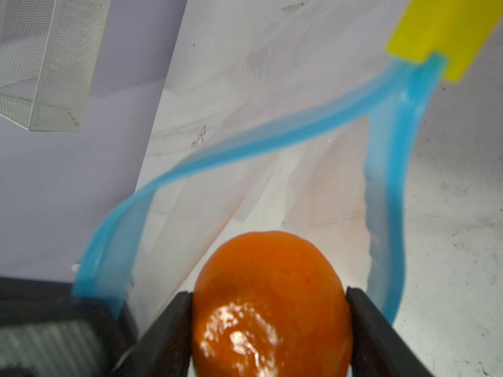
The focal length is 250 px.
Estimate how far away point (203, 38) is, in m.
0.42
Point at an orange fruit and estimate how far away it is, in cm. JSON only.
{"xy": [272, 339], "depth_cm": 7.2}
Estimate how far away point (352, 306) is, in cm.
8.4
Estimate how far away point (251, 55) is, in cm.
33.1
